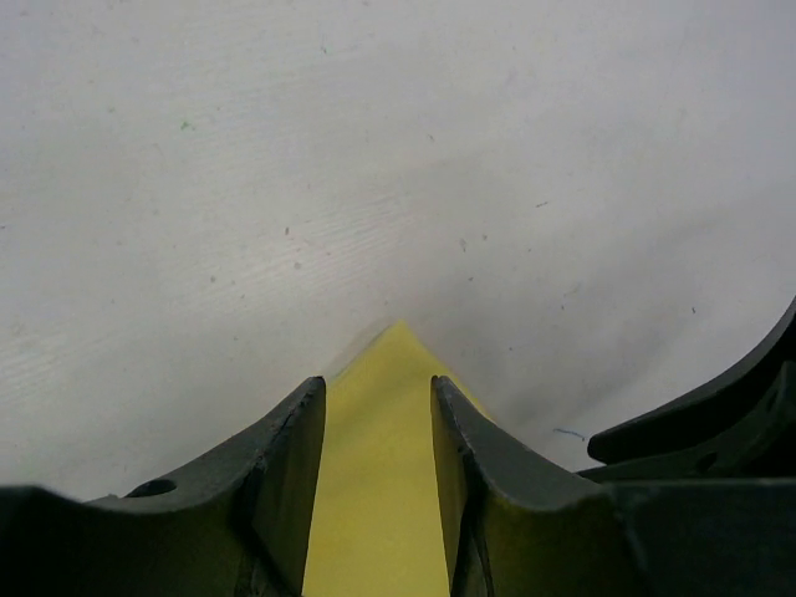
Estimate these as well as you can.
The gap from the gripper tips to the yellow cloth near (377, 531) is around 0.129 m.
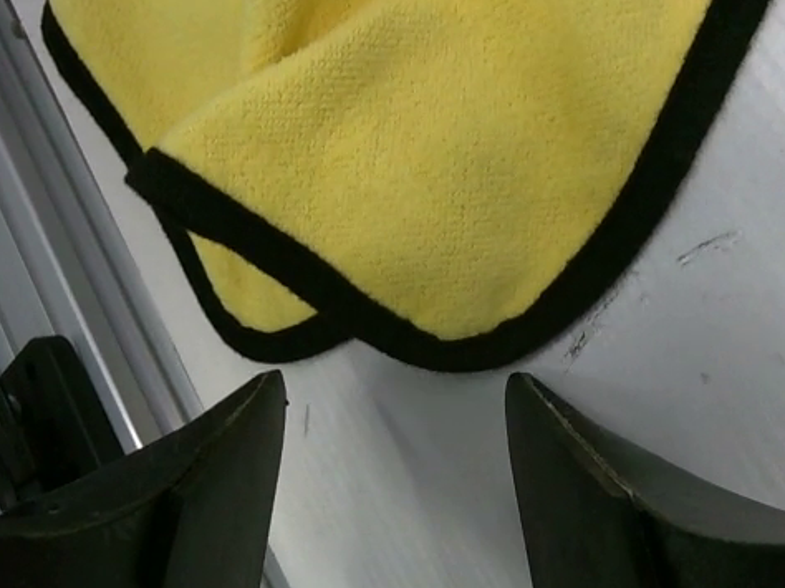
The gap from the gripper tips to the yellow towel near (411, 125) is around 0.059 m.
